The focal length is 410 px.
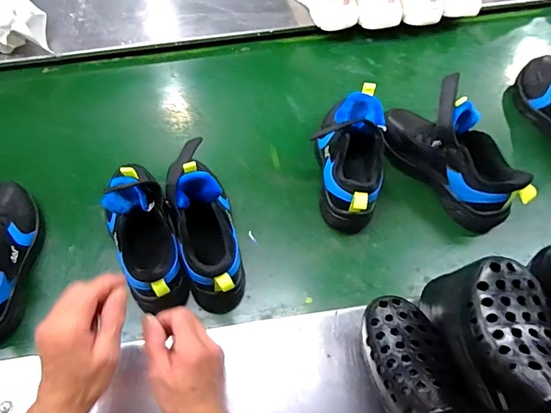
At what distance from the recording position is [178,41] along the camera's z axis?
0.797 meters

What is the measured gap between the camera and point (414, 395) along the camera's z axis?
375 mm

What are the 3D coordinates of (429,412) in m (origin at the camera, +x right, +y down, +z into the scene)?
(0.130, 0.178, 0.360)

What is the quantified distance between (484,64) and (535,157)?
0.228 m

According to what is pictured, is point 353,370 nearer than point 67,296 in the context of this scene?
No

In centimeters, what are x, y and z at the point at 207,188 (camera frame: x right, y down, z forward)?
(-8.9, -2.2, 51.9)

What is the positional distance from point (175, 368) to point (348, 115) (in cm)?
41.6

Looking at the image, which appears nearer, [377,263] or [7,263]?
[7,263]

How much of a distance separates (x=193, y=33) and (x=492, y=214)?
0.613 metres

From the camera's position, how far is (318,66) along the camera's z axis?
2.669 ft

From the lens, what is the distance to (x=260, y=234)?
61.5cm

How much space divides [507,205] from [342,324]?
11.89 inches

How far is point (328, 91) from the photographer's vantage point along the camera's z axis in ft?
2.545

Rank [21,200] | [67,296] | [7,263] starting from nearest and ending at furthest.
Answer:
[67,296] < [7,263] < [21,200]

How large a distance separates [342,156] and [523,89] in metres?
0.411

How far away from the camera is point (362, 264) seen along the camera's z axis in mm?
609

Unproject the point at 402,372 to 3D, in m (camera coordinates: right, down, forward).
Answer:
(0.118, 0.157, 0.394)

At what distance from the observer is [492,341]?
1.166 feet

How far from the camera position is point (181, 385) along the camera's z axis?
1.261ft

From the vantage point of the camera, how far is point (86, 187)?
647 mm

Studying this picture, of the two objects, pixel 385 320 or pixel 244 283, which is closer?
pixel 385 320

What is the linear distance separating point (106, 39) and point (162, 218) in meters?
0.454

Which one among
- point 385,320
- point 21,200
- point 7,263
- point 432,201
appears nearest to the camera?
point 385,320
